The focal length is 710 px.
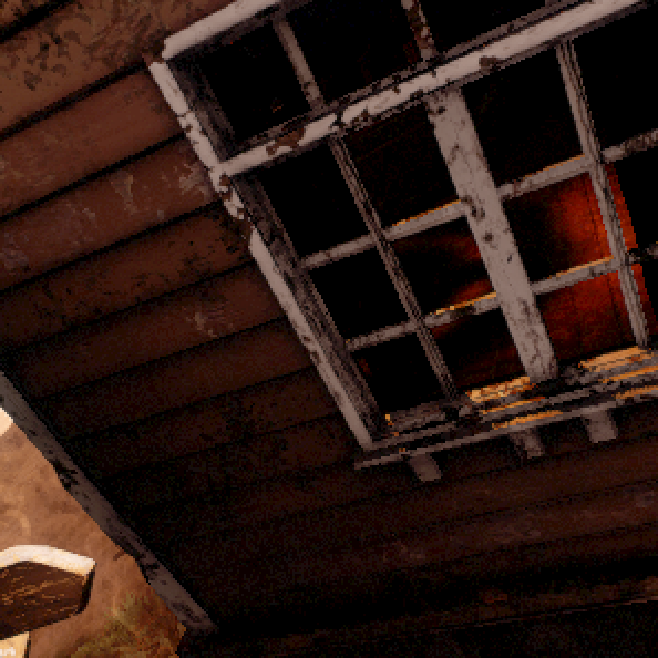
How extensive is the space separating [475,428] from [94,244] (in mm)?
1414

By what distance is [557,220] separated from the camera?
230 inches

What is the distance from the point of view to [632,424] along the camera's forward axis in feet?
7.69

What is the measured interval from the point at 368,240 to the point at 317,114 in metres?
0.41

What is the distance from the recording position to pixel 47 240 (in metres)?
2.47

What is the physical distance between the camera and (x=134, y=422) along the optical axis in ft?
9.25

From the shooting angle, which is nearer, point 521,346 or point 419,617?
point 521,346

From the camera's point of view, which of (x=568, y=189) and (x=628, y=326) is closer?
(x=628, y=326)

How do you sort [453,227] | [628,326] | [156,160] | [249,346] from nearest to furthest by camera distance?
1. [156,160]
2. [249,346]
3. [628,326]
4. [453,227]

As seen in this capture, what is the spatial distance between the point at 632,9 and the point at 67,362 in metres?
2.17

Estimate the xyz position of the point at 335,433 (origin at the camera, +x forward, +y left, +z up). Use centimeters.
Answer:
(264, -3, -40)

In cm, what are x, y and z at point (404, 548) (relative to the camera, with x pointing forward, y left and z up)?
(289, -32, -93)

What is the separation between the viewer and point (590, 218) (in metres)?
5.59

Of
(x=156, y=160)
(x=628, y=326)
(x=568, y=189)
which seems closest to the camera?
(x=156, y=160)

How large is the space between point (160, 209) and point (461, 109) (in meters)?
0.97

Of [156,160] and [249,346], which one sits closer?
[156,160]

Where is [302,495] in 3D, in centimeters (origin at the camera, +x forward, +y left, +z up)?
(284, 10, -69)

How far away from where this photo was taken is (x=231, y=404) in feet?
8.79

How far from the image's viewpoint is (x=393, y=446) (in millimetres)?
2550

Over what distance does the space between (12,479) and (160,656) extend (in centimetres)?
503

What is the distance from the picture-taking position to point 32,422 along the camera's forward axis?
9.49 ft

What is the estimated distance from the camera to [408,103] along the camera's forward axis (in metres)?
2.03

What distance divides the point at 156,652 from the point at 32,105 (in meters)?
4.15
